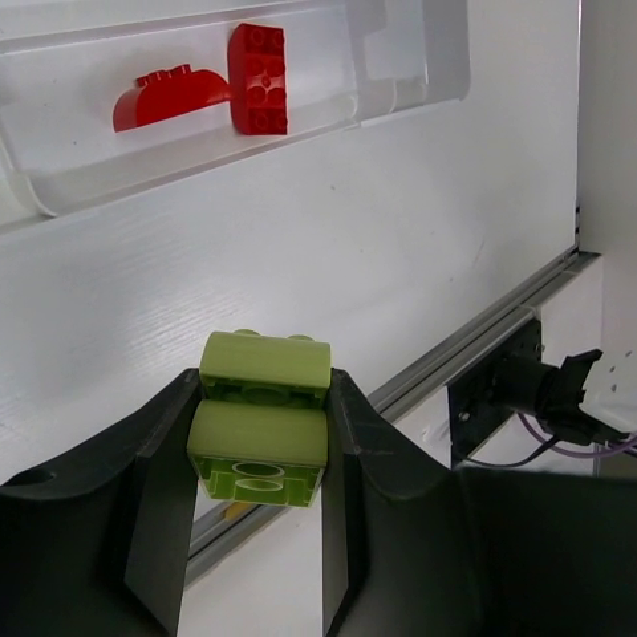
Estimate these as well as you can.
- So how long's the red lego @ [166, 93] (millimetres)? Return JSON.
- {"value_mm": 61}
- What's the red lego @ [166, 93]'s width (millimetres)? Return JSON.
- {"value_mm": 23}
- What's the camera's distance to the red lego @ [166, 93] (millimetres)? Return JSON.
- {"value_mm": 274}
